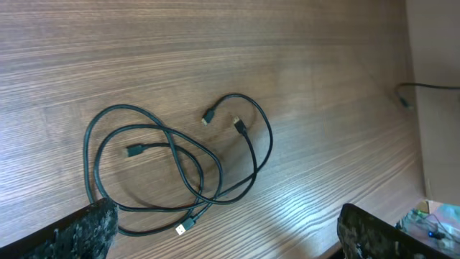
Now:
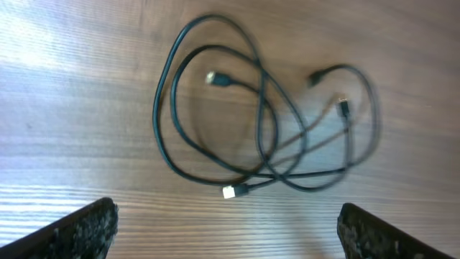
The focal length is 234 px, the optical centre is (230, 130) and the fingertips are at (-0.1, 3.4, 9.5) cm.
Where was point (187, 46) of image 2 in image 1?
[97, 136]
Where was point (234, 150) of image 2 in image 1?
[170, 194]
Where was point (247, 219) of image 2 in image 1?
[207, 240]
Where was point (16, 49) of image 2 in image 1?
out of view
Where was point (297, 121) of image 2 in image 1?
[209, 151]
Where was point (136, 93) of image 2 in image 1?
[68, 190]
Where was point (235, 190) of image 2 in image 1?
[184, 225]
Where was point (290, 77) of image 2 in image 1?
[189, 122]
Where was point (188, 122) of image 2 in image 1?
[123, 192]
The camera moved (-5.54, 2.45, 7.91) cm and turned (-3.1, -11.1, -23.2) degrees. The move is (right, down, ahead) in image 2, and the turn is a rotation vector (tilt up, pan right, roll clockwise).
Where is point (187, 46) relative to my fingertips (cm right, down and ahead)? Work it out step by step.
Same point in image 1: (97, 136)
Lens distortion: small
Without the rotation = (97, 136) rotated by (3.1, 11.1, 23.2) degrees = (160, 83)
Disparity in y = 83 − 46 = 37 px
Pixels from centre = 83 − 130 = -47 px
Depth = (focal length × move down − pixels from centre × move ahead) / disparity = (234 × 2.45 − (-47) × 7.91) / 37 = (573.3 − (-371.77)) / 37 = 945.07 / 37 = 25.5 cm
Right of the camera = (x − centre x) × depth / focal length = (187 − 230) × 25.5 / 234 = -4.7 cm
Down from the camera = (y − centre y) × depth / focal length = (46 − 130) × 25.5 / 234 = -9.2 cm
Offset = (right, down, depth) − fingertips = (-4.7, -9.2, 25.5) − (-0.1, 3.4, 9.5) = (-4.6, -12.6, 16.0) cm
Between the fingers? no
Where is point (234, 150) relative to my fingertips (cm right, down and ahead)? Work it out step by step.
Same point in image 1: (170, 194)
Lens distortion: small
Without the rotation = (170, 194) rotated by (3.1, 11.1, 23.2) degrees = (199, 160)
Disparity in x = 199 − 234 = -35 px
Pixels from centre = 199 − 230 = -31 px
Depth = (focal length × move right − pixels from centre × move ahead) / disparity = (234 × (-5.54) − (-31) × 7.91) / (-35) = (-1296.36 − (-245.21)) / (-35) = -1051.15 / (-35) = 30.0 cm
Right of the camera = (x − centre x) × depth / focal length = (234 − 230) × 30.0 / 234 = 0.5 cm
Down from the camera = (y − centre y) × depth / focal length = (150 − 130) × 30.0 / 234 = 2.6 cm
Offset = (right, down, depth) − fingertips = (0.5, 2.6, 30.0) − (-0.1, 3.4, 9.5) = (0.6, -0.8, 20.5) cm
Between the fingers? no
